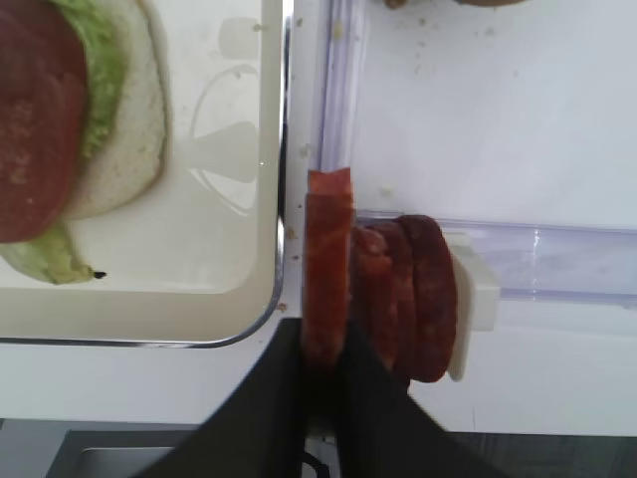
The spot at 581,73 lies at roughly 0.18 metres from the camera.
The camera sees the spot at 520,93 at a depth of 0.19 metres.
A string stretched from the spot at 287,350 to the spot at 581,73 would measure 0.16 metres.
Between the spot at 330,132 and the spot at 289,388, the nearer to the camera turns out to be the spot at 289,388.
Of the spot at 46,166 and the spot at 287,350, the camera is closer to the spot at 287,350.
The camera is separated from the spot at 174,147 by 0.18 metres.
